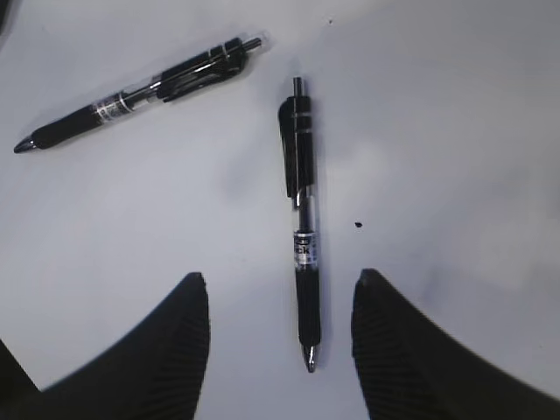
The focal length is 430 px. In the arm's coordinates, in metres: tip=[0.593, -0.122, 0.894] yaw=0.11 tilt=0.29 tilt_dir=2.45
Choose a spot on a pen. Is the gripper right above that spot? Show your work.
Pen: at (214, 66)
Going straight down, the gripper lands at: (311, 204)
Offset right in the image: about -0.048 m
Offset up in the image: about 0.066 m
Image right, in the arm's axes = (cos(yaw), sin(yaw)) = (cos(0.11), sin(0.11)) = (0.994, 0.110)
Image up, in the arm's axes = (-sin(yaw), cos(yaw)) = (-0.110, 0.994)
Move = offset right * image right + offset up * image up = -0.048 * (0.994, 0.110) + 0.066 * (-0.110, 0.994) = (-0.055, 0.060) m
Target = tip + move = (0.593, -0.122) + (-0.055, 0.060) = (0.538, -0.062) m
Distance to move = sqrt((-0.055)^2 + 0.060^2) = 0.081 m
Lined up (within 0.02 m)? 0.081 >= 0.02, so no
